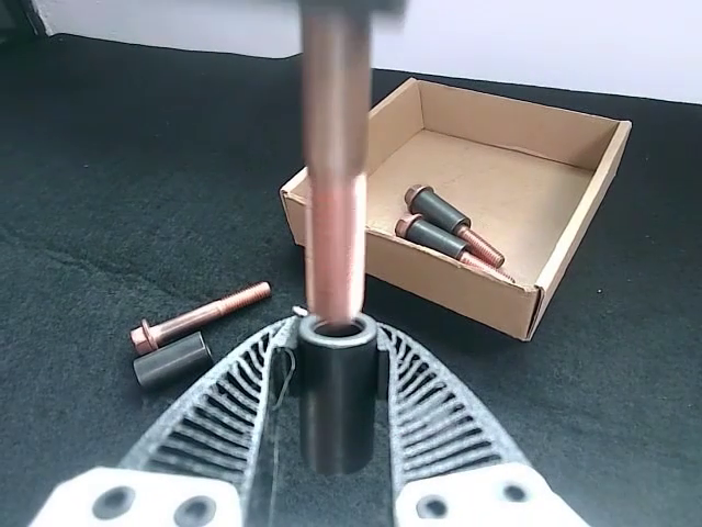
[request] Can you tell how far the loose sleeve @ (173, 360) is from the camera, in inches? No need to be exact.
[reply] 10 in.
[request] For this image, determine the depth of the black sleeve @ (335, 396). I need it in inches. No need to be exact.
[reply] 5 in.
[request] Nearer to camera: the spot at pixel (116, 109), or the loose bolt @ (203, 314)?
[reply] The loose bolt @ (203, 314).
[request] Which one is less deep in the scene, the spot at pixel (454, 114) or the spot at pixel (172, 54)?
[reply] The spot at pixel (454, 114).
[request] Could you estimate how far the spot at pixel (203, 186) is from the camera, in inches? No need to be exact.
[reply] 16 in.
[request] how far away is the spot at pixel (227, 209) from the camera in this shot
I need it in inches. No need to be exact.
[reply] 15 in.
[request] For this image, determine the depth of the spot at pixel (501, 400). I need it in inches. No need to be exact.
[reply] 9 in.
